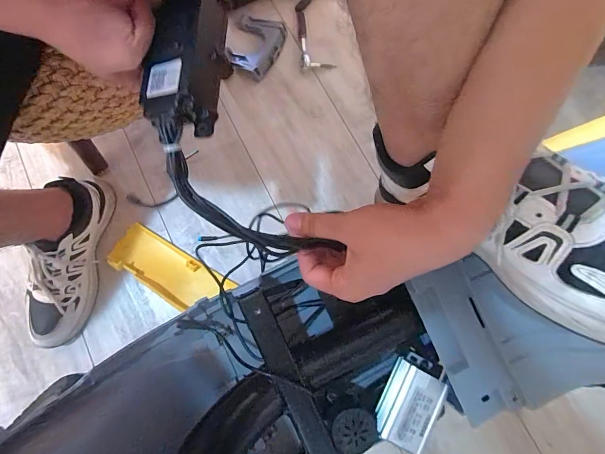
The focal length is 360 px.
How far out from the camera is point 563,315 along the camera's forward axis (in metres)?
0.28

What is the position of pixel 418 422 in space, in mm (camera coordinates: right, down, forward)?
(119, 204, 423)

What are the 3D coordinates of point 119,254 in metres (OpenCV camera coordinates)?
(-0.327, 0.047, 0.613)

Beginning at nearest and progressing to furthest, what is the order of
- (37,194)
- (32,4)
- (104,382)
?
(32,4) < (104,382) < (37,194)

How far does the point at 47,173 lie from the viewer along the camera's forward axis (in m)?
0.64

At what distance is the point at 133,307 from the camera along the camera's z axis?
2.045ft

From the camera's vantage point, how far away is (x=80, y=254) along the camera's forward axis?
55.2 cm

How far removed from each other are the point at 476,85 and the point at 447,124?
35 millimetres

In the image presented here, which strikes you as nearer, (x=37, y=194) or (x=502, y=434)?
(x=37, y=194)

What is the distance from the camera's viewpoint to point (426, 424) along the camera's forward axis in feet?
1.39

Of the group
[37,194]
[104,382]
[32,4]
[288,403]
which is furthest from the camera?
[37,194]

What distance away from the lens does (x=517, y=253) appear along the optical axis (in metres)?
0.28

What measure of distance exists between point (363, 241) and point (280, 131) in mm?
462

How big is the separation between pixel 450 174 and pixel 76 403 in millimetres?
357

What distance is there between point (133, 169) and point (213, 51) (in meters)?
0.47

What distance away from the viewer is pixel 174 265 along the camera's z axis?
63.0cm

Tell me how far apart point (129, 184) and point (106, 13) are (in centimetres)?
46.8

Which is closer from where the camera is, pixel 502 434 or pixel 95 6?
pixel 95 6

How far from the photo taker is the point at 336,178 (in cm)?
69.0

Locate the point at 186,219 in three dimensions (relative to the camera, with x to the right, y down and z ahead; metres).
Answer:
(-0.218, -0.016, 0.652)

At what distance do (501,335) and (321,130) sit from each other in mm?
451

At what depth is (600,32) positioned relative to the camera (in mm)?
203

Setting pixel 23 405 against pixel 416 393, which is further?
pixel 23 405
